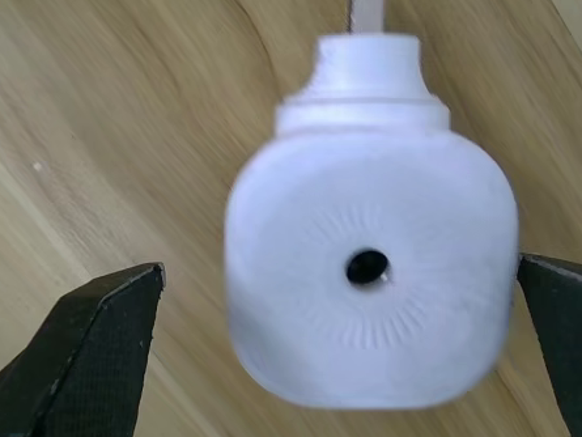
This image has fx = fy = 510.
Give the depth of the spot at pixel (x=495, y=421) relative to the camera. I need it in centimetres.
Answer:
~14.2 centimetres
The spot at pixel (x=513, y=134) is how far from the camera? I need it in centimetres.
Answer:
~12.4 centimetres
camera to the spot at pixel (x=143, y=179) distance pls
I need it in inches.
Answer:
~5.0 inches
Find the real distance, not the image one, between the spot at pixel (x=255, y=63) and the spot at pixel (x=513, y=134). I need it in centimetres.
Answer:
~6.5 centimetres
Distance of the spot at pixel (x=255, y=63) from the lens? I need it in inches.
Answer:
~4.8 inches
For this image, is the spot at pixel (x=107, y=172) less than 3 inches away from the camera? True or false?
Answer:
false
